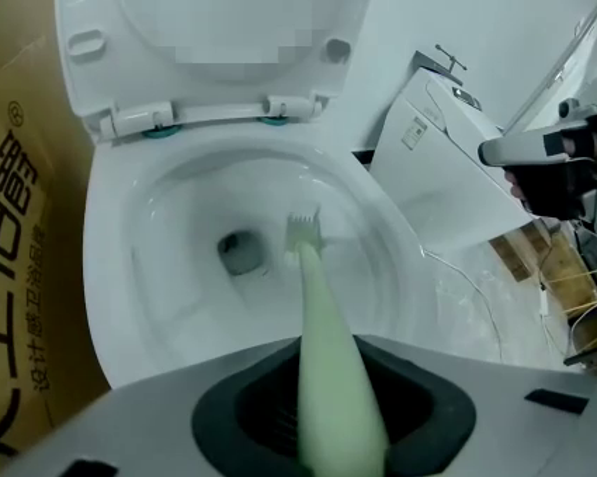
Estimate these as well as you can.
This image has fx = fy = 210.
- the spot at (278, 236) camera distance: 40 centimeters
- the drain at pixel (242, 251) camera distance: 46 centimeters
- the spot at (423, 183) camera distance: 62 centimeters
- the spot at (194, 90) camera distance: 22 centimeters
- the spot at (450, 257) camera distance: 78 centimeters
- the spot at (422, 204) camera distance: 67 centimeters
